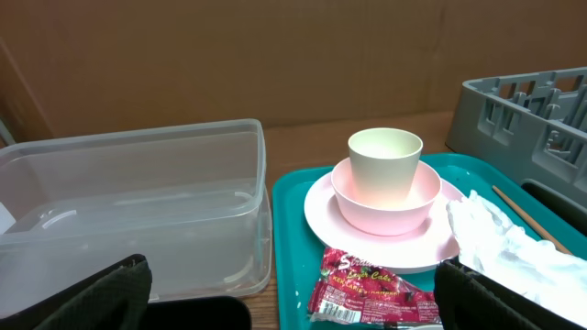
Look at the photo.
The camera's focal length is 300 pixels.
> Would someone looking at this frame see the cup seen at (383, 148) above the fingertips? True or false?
true
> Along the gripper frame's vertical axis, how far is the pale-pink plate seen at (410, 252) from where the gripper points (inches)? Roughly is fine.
down: 5 in
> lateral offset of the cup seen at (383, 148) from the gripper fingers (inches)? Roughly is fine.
right: 4 in
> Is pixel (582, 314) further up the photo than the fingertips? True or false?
false
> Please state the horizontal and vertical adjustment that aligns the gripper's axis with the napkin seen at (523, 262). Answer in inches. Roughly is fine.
right: 7 in, down: 4 in
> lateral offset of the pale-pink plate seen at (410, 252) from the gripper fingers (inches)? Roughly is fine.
right: 5 in
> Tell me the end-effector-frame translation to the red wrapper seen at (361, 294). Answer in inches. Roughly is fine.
right: 2 in, down: 6 in, forward: 4 in
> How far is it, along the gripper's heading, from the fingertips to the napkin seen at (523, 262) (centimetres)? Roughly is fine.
10 cm
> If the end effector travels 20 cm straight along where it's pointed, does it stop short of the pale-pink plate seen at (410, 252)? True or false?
false
